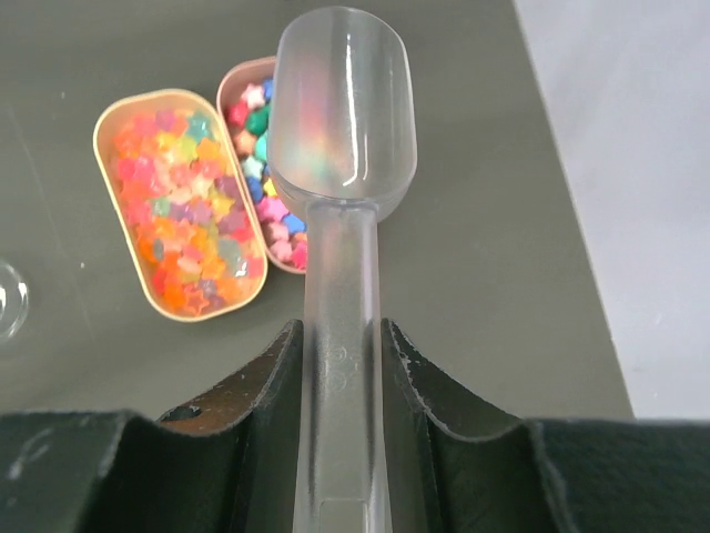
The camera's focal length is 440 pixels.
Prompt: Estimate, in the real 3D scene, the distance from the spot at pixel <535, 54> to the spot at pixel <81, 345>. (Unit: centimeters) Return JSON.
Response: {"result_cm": 55.1}

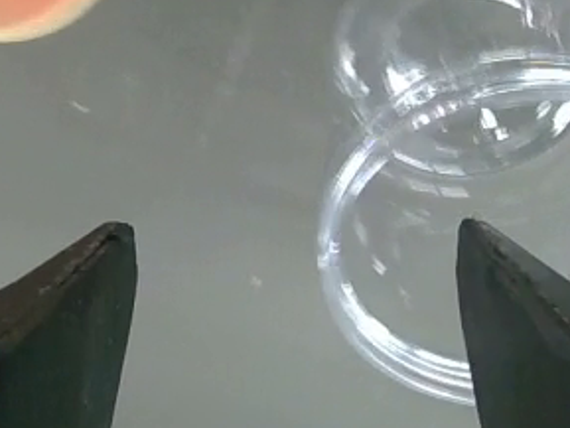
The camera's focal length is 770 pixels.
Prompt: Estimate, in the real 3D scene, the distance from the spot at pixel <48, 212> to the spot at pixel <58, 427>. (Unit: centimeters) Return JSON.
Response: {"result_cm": 19.1}

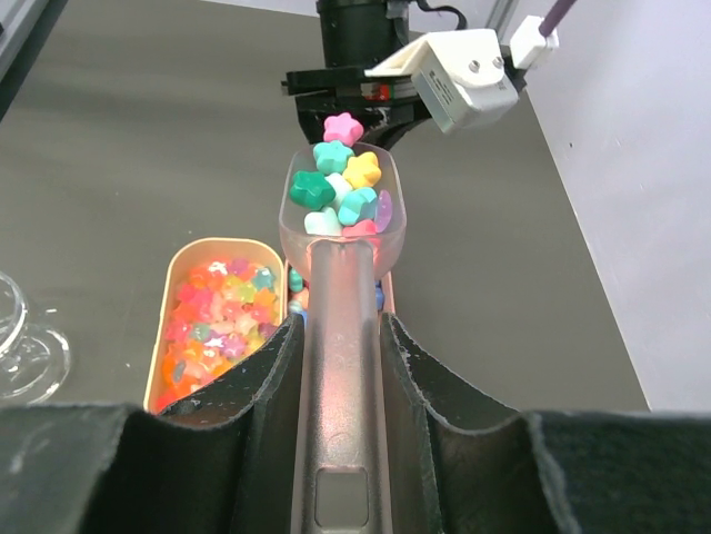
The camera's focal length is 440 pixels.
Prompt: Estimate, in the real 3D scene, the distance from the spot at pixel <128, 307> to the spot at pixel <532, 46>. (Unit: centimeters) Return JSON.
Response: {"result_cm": 38.4}

